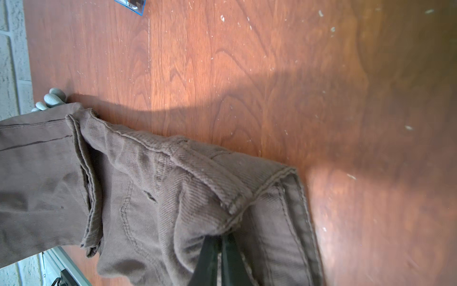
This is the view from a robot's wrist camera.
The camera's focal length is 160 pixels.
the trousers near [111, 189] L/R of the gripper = left
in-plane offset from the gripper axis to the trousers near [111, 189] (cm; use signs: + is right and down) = -17.9, 8.8
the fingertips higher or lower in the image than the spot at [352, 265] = higher
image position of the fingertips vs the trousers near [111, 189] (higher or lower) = lower
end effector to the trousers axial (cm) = 13.2
